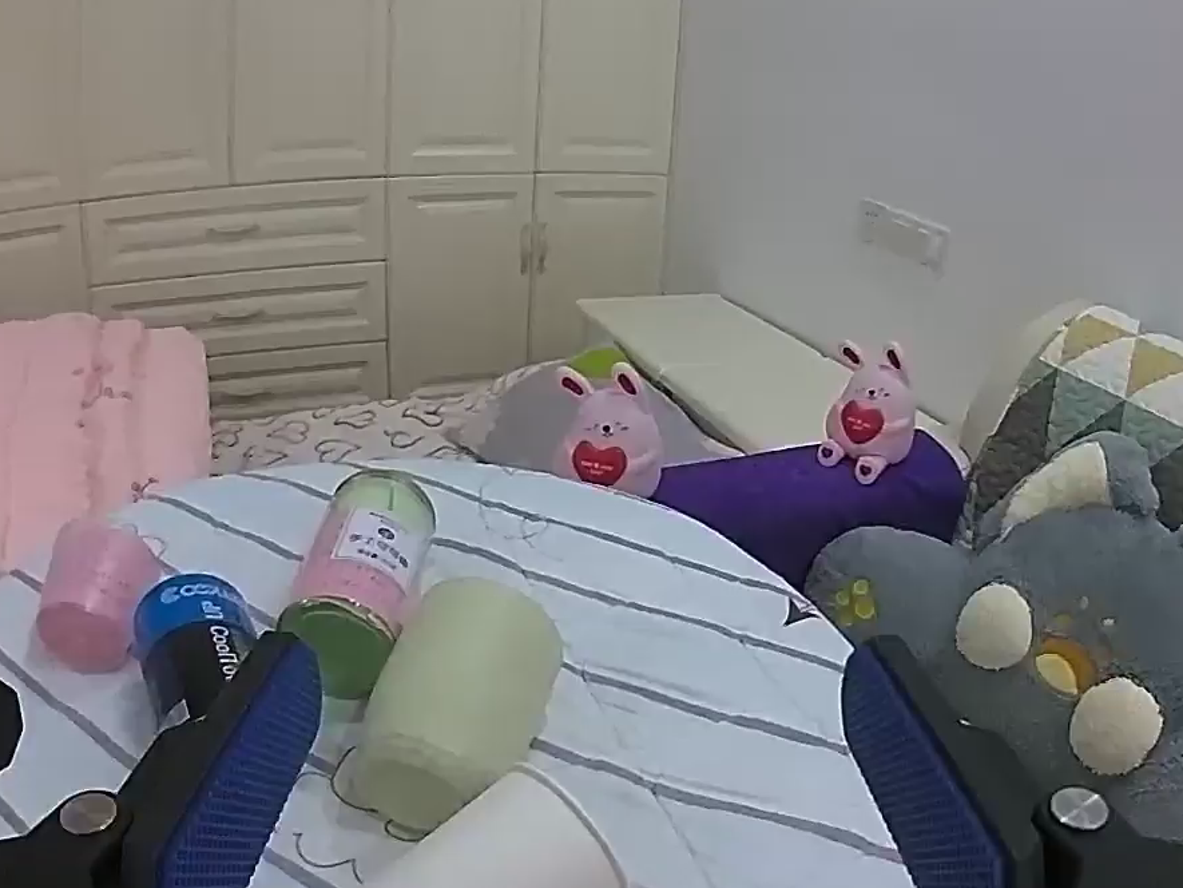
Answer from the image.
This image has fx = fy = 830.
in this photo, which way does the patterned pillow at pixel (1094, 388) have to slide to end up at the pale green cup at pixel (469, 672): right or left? left
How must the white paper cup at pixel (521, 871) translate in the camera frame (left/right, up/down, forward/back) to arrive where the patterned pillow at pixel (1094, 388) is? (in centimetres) 66.1 cm right / 20.8 cm up / 62.6 cm forward
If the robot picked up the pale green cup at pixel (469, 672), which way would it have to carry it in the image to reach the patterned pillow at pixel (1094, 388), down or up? up
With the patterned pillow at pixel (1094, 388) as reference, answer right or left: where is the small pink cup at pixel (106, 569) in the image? left
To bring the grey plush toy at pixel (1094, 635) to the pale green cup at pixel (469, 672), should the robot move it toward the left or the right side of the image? left
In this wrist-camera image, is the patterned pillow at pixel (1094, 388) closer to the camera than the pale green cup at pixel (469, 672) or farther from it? farther
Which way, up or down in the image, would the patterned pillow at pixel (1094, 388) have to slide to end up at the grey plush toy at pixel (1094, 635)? down
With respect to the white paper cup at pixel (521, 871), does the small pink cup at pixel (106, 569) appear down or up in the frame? up
